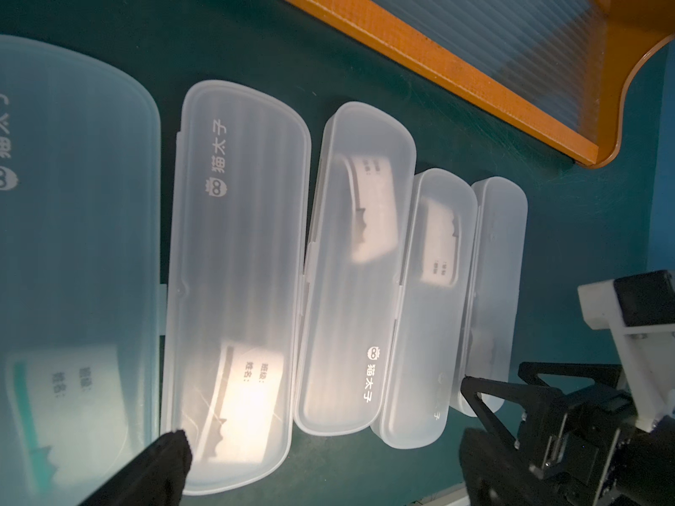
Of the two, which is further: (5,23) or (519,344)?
(519,344)

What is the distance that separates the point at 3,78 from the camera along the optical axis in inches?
4.35

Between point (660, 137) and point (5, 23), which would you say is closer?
point (5, 23)

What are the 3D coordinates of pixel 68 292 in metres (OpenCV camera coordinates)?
(-0.119, 0.016, 0.120)

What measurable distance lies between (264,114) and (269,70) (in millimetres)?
35

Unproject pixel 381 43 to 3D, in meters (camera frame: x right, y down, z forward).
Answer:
(0.029, -0.129, 0.195)

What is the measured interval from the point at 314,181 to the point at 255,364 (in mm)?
115

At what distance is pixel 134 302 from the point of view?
133 mm

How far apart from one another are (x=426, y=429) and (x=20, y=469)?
0.251 meters

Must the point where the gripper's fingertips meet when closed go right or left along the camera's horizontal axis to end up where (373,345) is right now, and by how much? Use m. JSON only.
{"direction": "right", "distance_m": 0.030}

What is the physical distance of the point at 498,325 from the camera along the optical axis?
0.285 m

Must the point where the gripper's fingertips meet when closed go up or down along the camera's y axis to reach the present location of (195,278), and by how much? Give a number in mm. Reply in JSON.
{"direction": "up", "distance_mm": 42}

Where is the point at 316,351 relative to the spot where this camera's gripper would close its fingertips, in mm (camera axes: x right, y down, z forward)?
(-11, 6, 92)

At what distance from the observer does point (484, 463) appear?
0.248ft

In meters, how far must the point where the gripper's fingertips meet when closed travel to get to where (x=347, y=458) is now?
0.154

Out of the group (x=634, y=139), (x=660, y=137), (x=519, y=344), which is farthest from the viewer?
(x=660, y=137)

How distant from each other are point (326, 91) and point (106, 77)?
12.3 cm

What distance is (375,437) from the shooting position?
22.7 centimetres

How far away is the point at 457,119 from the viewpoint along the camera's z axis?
0.264m

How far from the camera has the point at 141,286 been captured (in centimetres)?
13.5

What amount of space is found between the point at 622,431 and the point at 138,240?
0.996 feet

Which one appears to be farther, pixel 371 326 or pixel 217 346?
pixel 371 326

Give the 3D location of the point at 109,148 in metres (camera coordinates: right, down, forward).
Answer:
(-0.105, -0.045, 0.128)

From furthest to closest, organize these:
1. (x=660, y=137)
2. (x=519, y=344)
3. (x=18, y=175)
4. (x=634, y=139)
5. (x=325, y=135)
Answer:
1. (x=660, y=137)
2. (x=634, y=139)
3. (x=519, y=344)
4. (x=325, y=135)
5. (x=18, y=175)

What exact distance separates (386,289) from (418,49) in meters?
0.161

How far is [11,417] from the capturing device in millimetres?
110

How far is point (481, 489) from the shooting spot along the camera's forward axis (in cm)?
7.6
